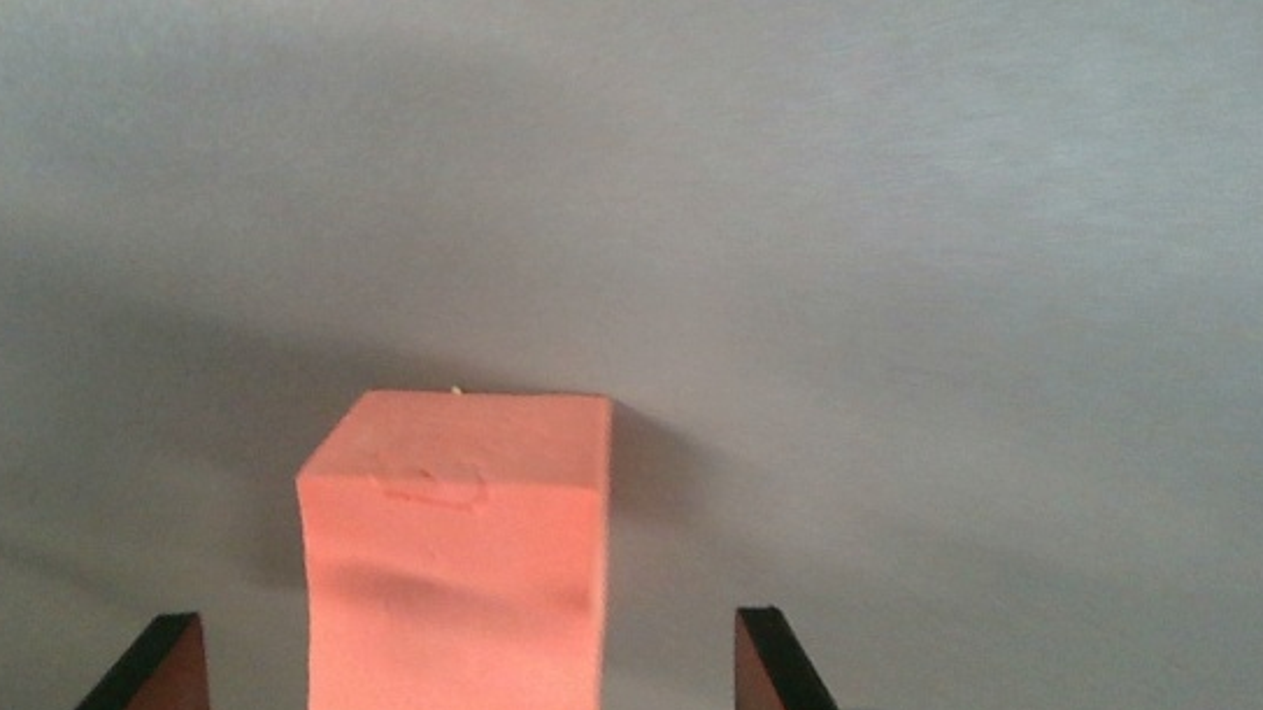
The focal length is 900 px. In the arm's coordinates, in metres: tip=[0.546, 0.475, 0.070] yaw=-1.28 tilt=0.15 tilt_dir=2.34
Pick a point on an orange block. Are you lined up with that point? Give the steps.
Orange block: at (459, 576)
Going straight down, the gripper lands at: (485, 590)
Gap right in the picture ~ -0.005 m
Gap up in the picture ~ 0.003 m
Picture right, in the arm's axes = (cos(yaw), sin(yaw)) = (cos(-1.28), sin(-1.28)) = (0.287, -0.958)
Picture up, in the arm's axes = (-sin(yaw), cos(yaw)) = (0.958, 0.287)
Move = gap right * picture right + gap up * picture up = -0.005 * (0.287, -0.958) + 0.003 * (0.958, 0.287) = (0.001, 0.006) m
Goal = tip + move = (0.546, 0.475) + (0.001, 0.006) = (0.547, 0.481) m
Length of the move = sqrt(0.001**2 + 0.006**2) = 0.006 m
Lined up (within 0.02 m)? 0.006 < 0.02, so yes
